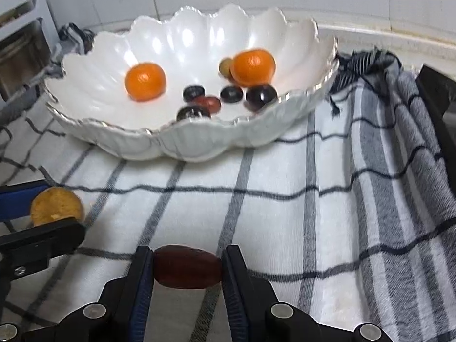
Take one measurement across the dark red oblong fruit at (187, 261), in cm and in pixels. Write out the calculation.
Actual size ≈ 1.8 cm
Endpoints: (187, 246), (187, 289)
Size in pixels = 289 - 246 = 43 px
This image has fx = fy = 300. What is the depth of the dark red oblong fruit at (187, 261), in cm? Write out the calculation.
Distance = focal length × actual size / size in pixels = 300 × 1.8 / 43 = 12.6 cm
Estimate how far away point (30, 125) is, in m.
0.333
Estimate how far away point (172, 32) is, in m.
0.369
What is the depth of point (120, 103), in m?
0.321
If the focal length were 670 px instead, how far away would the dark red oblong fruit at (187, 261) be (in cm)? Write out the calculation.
Distance = focal length × actual size / size in pixels = 670 × 1.8 / 43 = 28.0 cm
